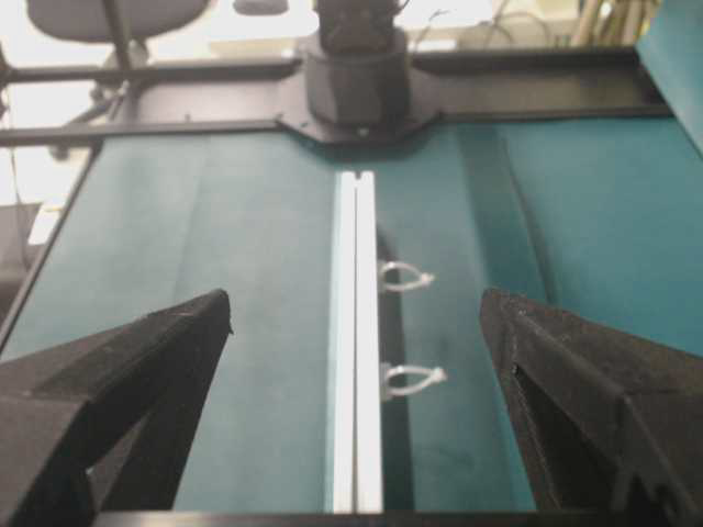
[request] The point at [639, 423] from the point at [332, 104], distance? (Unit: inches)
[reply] 28.9 in
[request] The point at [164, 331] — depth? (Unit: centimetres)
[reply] 12.3 cm
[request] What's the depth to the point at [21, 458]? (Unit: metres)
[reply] 0.080 m
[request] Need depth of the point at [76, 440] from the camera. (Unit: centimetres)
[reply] 9.2 cm
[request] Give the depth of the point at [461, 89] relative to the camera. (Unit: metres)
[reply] 0.883 m
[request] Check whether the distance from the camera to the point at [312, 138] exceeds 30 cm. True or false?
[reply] true
